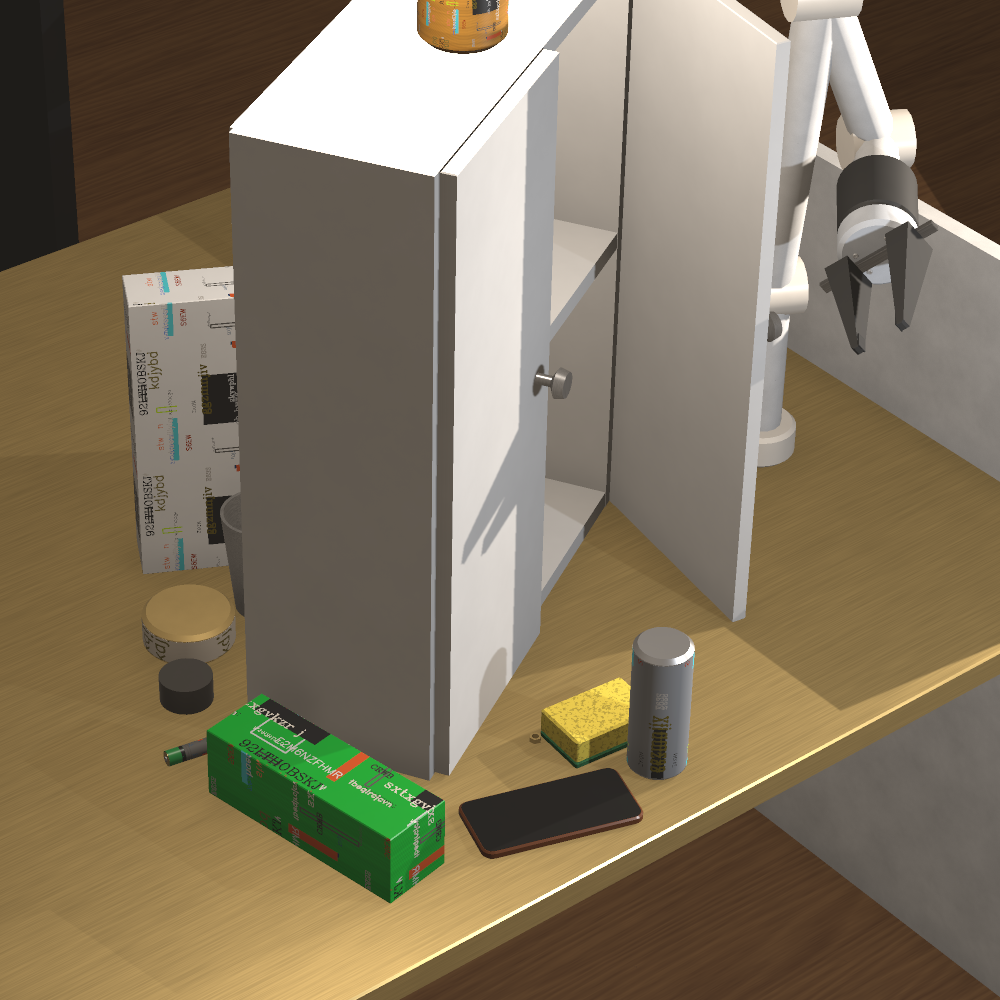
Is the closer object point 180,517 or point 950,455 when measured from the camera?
point 180,517

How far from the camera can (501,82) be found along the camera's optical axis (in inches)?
102.87

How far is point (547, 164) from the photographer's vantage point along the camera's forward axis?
2.70 meters

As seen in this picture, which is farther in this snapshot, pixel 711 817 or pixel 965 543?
pixel 965 543

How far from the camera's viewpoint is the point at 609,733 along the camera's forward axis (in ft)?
9.36

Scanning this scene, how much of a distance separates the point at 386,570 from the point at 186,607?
12.53 inches

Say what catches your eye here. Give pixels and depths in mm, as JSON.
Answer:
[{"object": "battery", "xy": [185, 752], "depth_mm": 2841}, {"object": "cap", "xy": [186, 686], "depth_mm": 2894}]

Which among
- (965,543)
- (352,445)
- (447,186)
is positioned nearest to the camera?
(447,186)

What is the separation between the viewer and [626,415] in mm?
3097

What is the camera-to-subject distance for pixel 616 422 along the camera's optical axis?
3119mm

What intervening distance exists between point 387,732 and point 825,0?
74.7 centimetres

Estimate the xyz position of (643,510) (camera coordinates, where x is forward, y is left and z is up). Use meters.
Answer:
(3.120, -0.137, -0.010)

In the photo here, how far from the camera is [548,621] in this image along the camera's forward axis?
9.921 feet

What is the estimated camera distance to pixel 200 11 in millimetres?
5386

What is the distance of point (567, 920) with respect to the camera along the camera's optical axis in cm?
361.4

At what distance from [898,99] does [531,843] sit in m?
2.67

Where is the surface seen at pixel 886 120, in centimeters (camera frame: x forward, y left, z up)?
(301.5, -35.7, 35.1)

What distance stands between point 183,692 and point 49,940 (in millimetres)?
307
